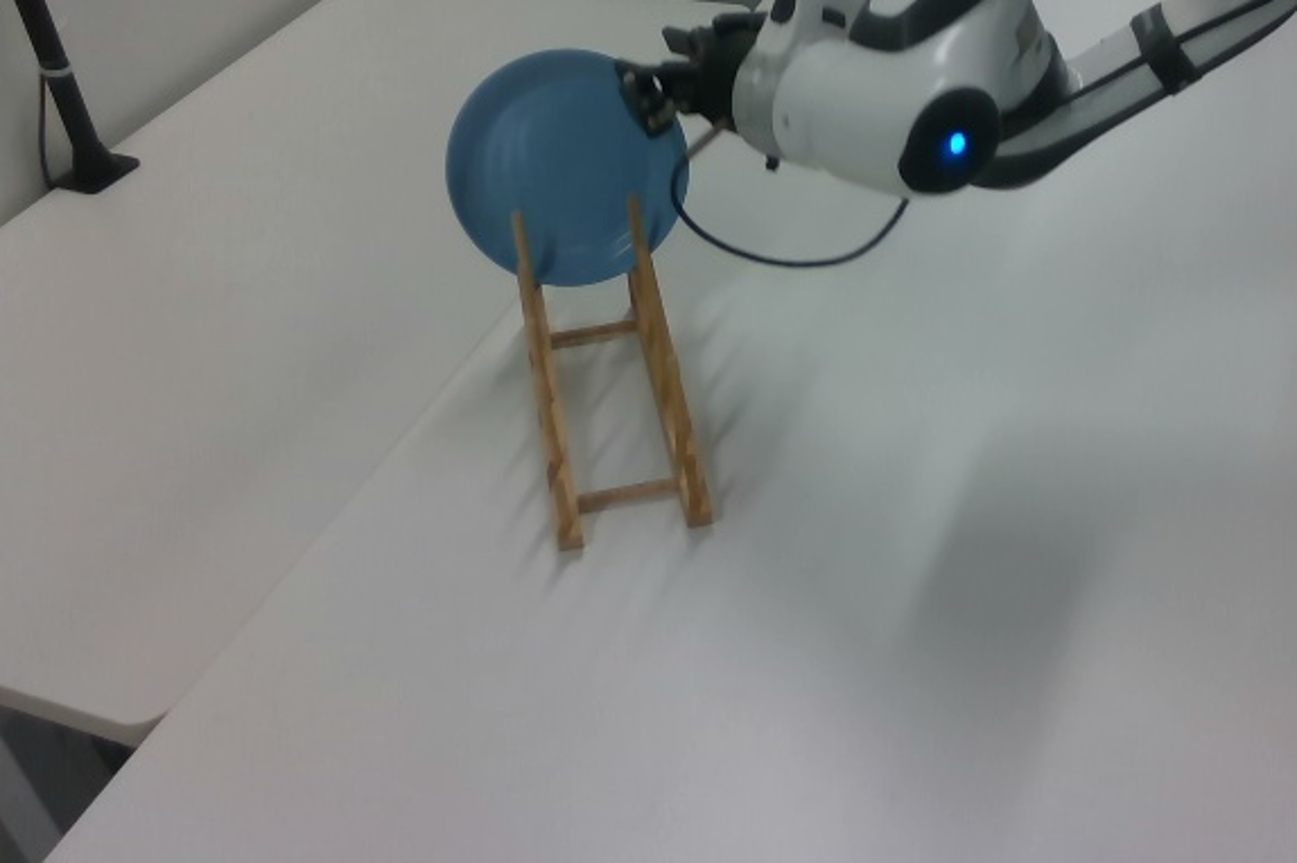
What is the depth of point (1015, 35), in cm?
85.8
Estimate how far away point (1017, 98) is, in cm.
88.4
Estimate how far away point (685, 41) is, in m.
1.078
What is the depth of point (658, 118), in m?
1.000
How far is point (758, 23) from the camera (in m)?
1.037
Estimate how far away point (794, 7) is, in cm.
90.6
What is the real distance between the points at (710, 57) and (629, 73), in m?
0.116
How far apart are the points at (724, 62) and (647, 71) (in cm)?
10.5
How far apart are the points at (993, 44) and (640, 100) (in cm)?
27.9
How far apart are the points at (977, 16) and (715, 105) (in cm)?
20.5
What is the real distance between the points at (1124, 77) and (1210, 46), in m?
0.056
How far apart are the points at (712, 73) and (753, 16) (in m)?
0.109
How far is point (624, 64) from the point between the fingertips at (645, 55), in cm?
3.2
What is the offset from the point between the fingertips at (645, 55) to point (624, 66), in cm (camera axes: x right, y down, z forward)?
-1.4, 1.4, -3.0
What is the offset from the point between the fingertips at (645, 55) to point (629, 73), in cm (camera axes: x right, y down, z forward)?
-1.0, 2.0, -3.2
